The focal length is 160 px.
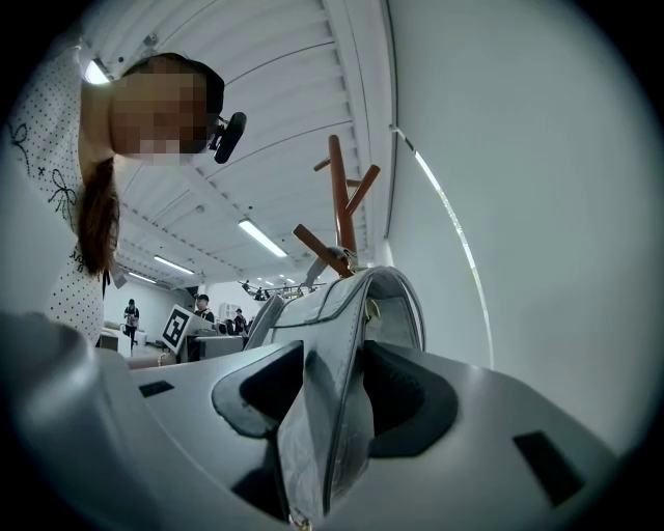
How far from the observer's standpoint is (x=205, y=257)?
10.706 feet

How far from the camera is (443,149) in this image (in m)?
0.510

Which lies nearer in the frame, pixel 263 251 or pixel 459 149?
pixel 459 149

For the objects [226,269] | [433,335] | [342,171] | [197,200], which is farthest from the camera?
[226,269]

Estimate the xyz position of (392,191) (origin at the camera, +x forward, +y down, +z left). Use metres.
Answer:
(1.575, -0.810, -0.661)

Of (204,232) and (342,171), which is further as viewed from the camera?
(204,232)

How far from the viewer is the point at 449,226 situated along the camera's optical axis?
627mm

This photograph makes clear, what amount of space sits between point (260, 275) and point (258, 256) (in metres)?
0.888

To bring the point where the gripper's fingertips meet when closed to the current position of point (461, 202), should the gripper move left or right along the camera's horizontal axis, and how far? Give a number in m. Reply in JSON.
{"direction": "right", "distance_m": 0.522}

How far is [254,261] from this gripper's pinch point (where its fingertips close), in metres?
4.098

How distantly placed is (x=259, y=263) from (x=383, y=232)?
3.077m

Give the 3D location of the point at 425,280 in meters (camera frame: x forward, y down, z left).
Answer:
(1.031, 0.115, -0.672)

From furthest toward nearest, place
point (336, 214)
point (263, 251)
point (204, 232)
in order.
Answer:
point (263, 251), point (204, 232), point (336, 214)

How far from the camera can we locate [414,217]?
109.0 centimetres

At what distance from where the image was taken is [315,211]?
2.290m

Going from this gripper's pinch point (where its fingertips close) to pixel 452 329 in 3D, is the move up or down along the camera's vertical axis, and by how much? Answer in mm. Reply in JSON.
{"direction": "down", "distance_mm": 284}

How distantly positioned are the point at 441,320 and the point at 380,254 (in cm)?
184.2

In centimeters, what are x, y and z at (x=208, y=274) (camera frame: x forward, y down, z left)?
(422.2, 30.8, 397.5)

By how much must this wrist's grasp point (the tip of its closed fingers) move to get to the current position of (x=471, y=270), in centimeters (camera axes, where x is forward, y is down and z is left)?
(39.5, -3.1, -55.7)

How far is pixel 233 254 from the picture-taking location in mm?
3292

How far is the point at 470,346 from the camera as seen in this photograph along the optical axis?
495mm

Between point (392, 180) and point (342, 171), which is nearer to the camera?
point (342, 171)

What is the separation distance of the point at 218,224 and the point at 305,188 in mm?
1682

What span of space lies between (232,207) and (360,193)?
2.396 meters

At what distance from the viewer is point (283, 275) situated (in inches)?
171.34

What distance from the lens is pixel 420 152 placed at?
72.6 centimetres

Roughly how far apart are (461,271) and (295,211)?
7.153 ft
